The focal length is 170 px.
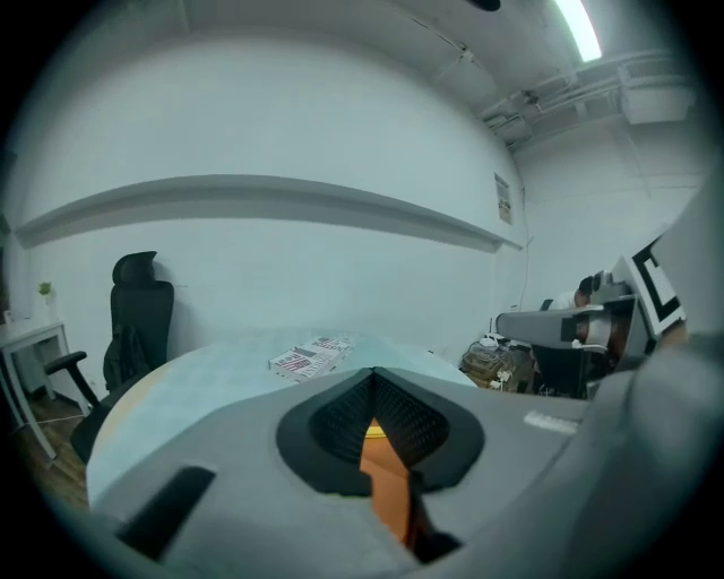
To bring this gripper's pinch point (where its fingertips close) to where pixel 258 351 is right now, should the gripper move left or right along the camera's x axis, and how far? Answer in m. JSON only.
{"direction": "left", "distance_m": 0.420}

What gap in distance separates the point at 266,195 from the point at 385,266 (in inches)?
31.55

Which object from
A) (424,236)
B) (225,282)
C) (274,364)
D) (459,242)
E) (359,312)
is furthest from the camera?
(459,242)

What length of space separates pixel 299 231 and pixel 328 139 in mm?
514

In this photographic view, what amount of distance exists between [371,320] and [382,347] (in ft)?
1.257

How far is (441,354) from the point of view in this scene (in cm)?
139.5

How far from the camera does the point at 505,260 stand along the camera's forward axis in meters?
1.700

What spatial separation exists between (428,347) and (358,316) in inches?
27.82

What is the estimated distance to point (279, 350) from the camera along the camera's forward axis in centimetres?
60.6

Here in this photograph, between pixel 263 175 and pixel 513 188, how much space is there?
2724 millimetres

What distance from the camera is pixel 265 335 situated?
2.379ft

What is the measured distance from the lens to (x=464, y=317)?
149.0 centimetres

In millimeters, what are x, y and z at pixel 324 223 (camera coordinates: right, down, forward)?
(-227, -357, 903)

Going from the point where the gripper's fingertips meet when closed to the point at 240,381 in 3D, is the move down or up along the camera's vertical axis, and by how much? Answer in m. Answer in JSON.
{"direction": "down", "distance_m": 0.216}

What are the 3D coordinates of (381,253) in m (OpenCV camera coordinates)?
(0.107, -0.213, 1.064)

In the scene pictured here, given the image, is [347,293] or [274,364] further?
[347,293]

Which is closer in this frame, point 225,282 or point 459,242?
point 225,282

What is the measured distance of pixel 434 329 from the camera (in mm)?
1325

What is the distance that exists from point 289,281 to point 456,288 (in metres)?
1.325

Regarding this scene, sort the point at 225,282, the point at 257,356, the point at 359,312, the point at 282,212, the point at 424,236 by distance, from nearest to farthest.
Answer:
the point at 257,356
the point at 225,282
the point at 282,212
the point at 359,312
the point at 424,236

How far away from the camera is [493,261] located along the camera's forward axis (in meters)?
1.670

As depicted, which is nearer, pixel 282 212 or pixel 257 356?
pixel 257 356

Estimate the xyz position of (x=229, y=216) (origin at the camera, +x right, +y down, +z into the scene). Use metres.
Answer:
(-0.685, -0.358, 0.692)

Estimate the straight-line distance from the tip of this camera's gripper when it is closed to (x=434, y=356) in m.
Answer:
0.582

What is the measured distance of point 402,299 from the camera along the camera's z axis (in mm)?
1156

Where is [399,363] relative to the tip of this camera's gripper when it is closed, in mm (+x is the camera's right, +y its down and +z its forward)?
(114, 213, 450)

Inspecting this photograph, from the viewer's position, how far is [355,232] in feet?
3.228
